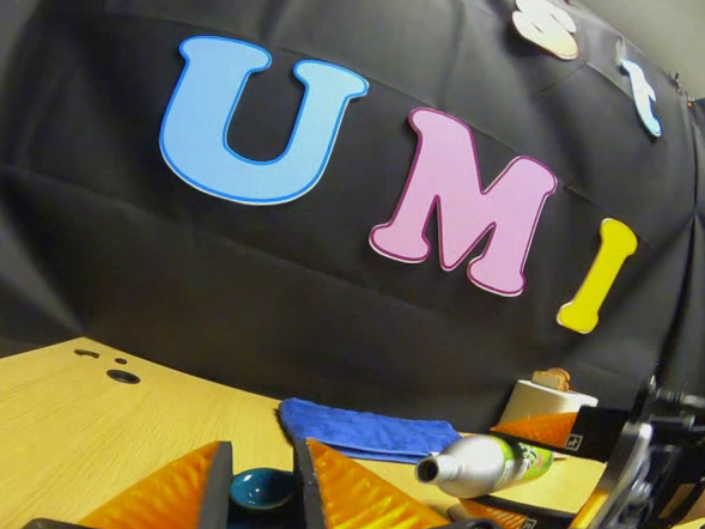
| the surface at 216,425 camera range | 46.1cm |
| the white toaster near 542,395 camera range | 72.6cm |
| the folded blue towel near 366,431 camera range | 55.8cm |
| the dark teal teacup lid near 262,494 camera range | 10.8cm |
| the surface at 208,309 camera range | 64.9cm |
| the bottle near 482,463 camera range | 24.8cm |
